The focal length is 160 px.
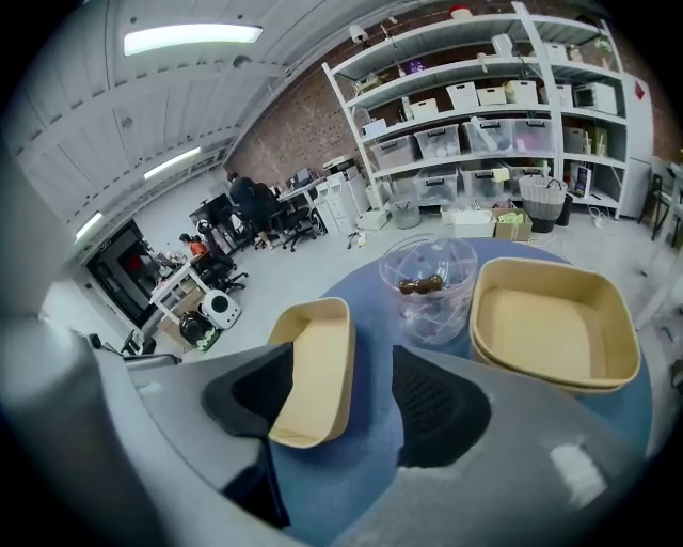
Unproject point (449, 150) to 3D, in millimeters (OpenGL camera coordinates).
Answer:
(1003, 1085, -1123)

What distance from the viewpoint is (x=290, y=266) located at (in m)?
2.036

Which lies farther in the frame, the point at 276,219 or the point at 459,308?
the point at 276,219

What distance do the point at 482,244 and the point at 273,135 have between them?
12.292 feet

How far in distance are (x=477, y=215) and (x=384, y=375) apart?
159.0 cm

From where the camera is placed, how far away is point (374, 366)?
0.546ft

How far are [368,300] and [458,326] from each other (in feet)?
0.441

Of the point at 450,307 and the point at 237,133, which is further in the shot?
the point at 237,133

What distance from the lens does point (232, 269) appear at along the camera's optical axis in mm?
3112

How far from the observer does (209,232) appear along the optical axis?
6.294 ft

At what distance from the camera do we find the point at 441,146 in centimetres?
114.5

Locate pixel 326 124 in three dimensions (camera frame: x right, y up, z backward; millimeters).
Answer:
(-230, 2208, -1999)

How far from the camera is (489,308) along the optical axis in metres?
0.147

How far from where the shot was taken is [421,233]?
1.452 meters

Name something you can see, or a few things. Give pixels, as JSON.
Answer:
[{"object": "clear glass bowl", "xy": [431, 287]}]

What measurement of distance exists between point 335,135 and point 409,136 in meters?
1.327

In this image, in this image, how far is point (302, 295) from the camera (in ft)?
4.798
